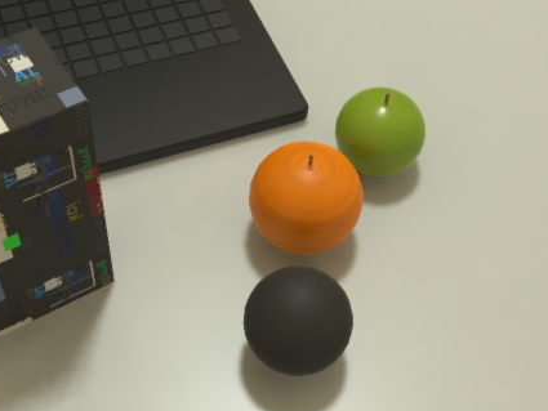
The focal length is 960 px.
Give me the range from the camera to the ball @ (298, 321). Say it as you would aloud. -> fifty-five centimetres
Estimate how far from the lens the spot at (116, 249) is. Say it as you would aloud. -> sixty-five centimetres
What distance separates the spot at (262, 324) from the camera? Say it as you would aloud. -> fifty-six centimetres
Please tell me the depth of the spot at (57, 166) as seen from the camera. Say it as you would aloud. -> fifty-two centimetres
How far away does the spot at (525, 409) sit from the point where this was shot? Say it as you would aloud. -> fifty-nine centimetres
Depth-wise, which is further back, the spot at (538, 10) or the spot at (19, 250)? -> the spot at (538, 10)
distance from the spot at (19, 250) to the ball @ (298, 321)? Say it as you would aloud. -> sixteen centimetres
